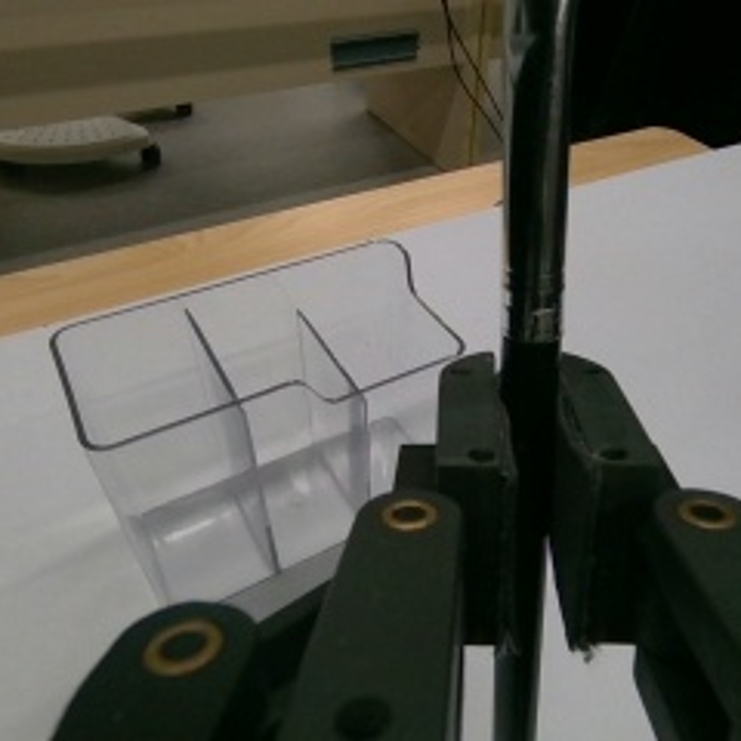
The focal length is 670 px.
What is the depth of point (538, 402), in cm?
7.5
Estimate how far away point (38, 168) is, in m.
1.73
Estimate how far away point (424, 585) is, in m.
0.06
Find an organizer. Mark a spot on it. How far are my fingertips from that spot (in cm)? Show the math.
Where the fingertips would meet: pixel (513, 408), depth ≈ 11.2 cm
Organizer: pixel (230, 443), depth ≈ 20.6 cm
Forward = object depth − fingertip depth = 20.6 − 11.2 = 9.4 cm
Right of the fingertips ≈ -7.8 cm
Down from the fingertips ≈ 1.6 cm
Distance = √(forward² + right² + down²) = √(9.4² + (-7.8)² + 1.6²) = 12.3 cm
